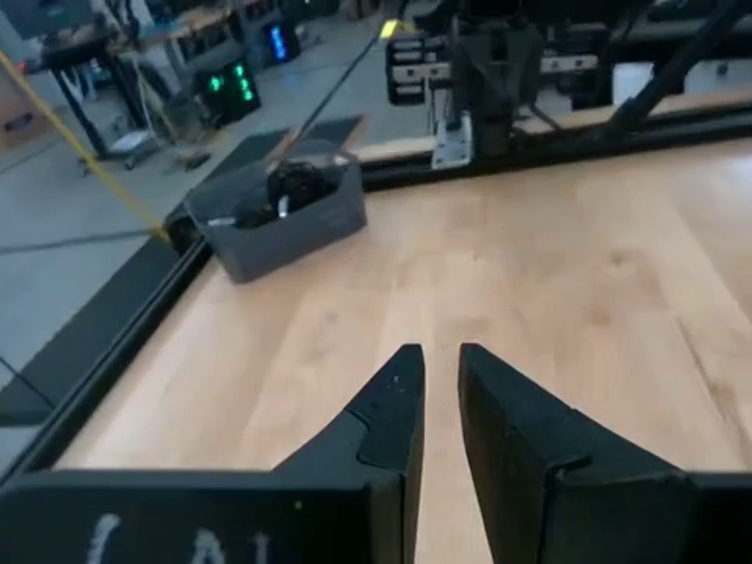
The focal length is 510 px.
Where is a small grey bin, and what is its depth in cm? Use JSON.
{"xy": [253, 251], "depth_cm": 55.4}
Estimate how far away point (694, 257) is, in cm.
43.5
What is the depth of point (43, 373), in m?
2.014
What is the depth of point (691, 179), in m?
0.539
